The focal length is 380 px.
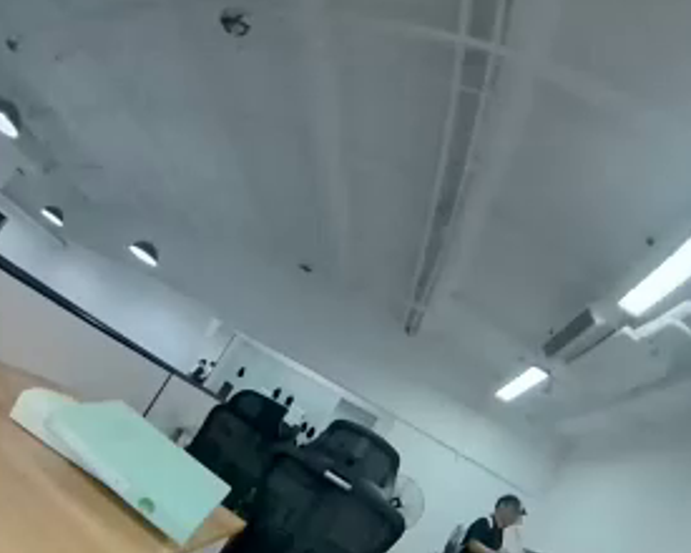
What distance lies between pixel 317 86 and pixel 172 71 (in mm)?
1490

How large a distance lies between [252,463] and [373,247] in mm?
3382

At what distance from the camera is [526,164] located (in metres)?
2.83

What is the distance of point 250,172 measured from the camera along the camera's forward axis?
14.261ft

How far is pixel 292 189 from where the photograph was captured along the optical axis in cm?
434.7

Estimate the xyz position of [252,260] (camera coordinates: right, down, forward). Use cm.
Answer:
(-139.1, -28.0, 574.1)

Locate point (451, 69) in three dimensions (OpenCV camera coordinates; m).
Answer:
(0.742, -1.408, 2.599)

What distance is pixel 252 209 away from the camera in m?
4.90

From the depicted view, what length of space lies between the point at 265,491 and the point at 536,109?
8.928 ft

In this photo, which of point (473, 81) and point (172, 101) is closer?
point (473, 81)

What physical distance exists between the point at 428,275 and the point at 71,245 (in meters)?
5.47

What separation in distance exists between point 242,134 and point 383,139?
1.49m

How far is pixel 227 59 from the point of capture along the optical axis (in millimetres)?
3164

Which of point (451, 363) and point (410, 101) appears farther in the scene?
point (451, 363)

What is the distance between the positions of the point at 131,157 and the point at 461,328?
488.6 centimetres

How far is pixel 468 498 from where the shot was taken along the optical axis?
4709 mm

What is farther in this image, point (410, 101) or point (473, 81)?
point (410, 101)

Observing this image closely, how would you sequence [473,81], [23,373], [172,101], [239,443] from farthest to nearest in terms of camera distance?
[172,101] > [473,81] > [239,443] > [23,373]

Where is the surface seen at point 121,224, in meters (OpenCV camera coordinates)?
(-3.573, -1.013, 5.629)

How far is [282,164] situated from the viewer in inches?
160.81

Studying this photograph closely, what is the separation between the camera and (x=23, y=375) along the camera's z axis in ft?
2.62

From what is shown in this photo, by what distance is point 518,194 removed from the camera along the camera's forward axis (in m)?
3.07

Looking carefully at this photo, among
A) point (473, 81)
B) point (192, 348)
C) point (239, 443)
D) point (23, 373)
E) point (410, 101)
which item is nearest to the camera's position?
point (23, 373)
